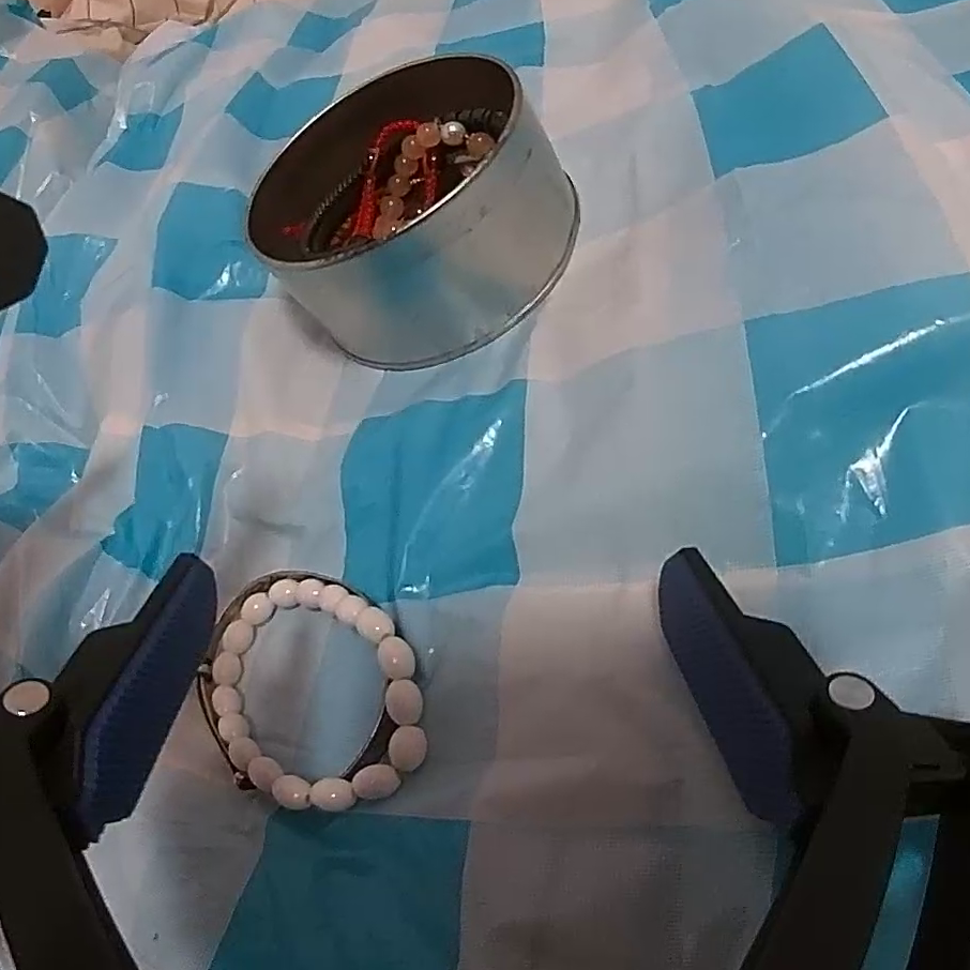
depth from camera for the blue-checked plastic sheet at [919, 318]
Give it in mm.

110 mm.

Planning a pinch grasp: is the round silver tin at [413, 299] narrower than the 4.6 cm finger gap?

No.

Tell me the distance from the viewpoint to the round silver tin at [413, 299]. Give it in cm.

17.1 cm.

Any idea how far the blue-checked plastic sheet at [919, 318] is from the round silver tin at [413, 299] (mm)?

123 mm.

